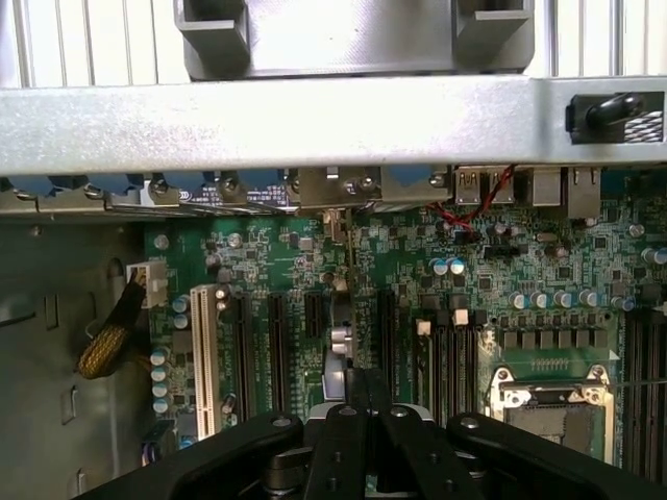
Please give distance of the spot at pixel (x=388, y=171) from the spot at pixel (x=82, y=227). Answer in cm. About 14.8 centimetres
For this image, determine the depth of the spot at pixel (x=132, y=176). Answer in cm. About 11.2 centimetres
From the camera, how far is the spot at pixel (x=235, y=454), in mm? About 88 millimetres
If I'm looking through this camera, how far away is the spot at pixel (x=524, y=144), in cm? About 7.9 centimetres
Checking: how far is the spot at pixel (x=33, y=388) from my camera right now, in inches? About 6.1 inches
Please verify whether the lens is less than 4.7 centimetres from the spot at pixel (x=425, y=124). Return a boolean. False
